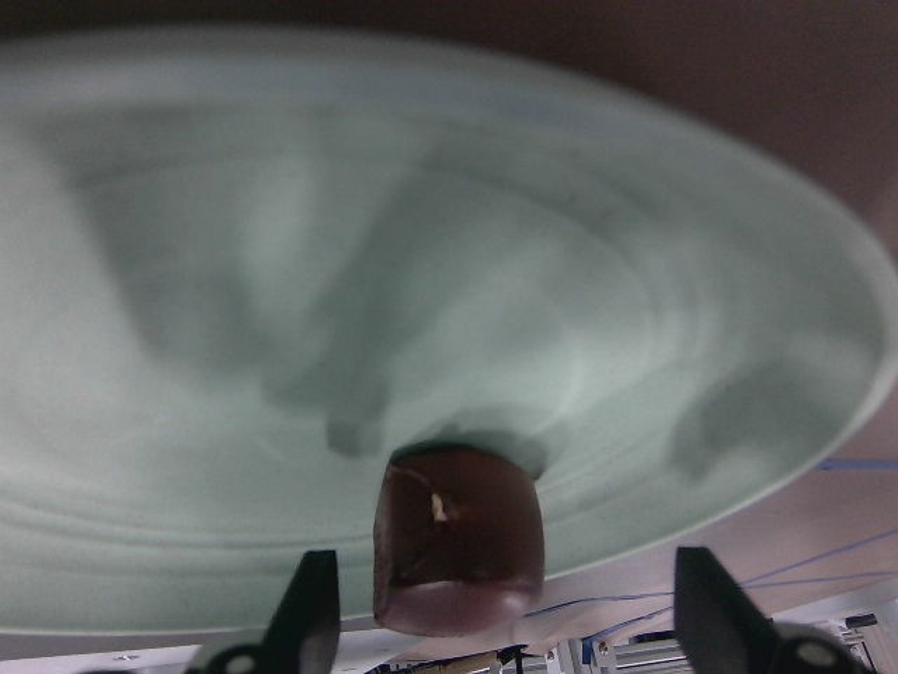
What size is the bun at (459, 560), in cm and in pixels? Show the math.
Physical span ≈ 4.4 cm
Edges: (459, 445), (459, 633)
Span in pixels = 633 - 445 = 188 px
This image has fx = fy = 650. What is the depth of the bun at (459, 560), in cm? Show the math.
Distance from the camera = focal length × physical span / span in pixels = 650 × 4.4 / 188 = 15.2 cm
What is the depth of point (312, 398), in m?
0.127
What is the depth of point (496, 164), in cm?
7.9
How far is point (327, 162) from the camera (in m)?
0.076
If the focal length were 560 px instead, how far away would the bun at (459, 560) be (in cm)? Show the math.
Distance from the camera = focal length × physical span / span in pixels = 560 × 4.4 / 188 = 13.1 cm
